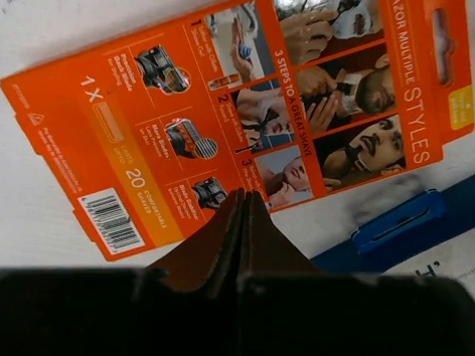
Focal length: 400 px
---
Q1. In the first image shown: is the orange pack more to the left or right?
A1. right

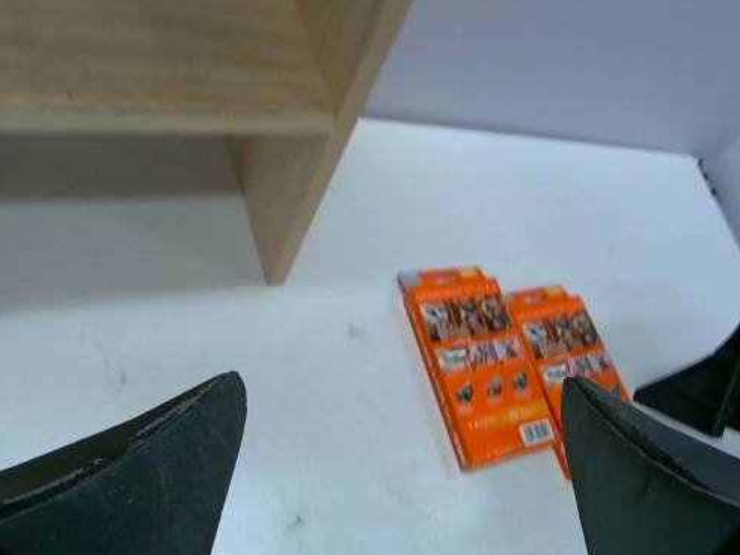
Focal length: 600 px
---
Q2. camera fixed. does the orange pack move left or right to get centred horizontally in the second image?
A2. left

